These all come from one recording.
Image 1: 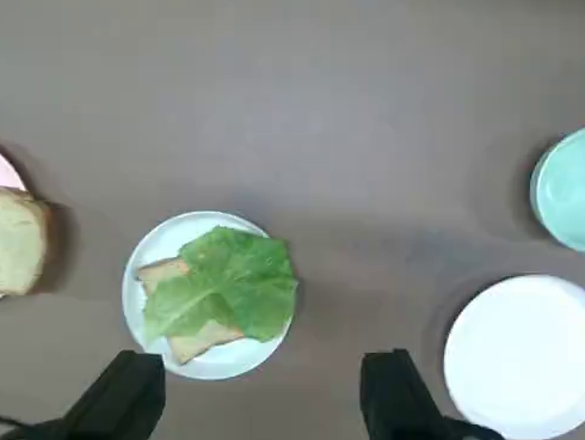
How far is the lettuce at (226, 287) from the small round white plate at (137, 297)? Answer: 106 millimeters.
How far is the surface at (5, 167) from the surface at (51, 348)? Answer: 209 millimeters.
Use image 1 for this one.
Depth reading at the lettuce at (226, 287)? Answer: 470 millimeters.
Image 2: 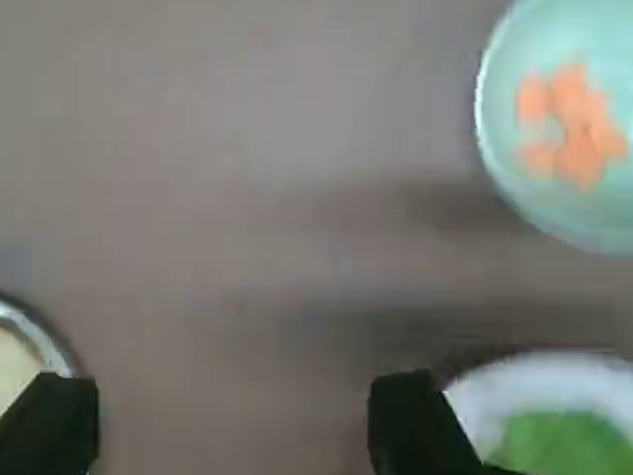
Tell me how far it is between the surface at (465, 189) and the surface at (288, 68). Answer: 115 millimeters.
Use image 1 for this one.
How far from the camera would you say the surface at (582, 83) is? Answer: 475 millimeters.
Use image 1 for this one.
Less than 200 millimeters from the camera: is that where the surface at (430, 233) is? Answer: No.
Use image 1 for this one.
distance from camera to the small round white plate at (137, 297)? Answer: 501 millimeters.
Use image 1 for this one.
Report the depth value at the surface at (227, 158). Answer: 498 millimeters.
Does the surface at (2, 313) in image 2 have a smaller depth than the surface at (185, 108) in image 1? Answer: Yes.
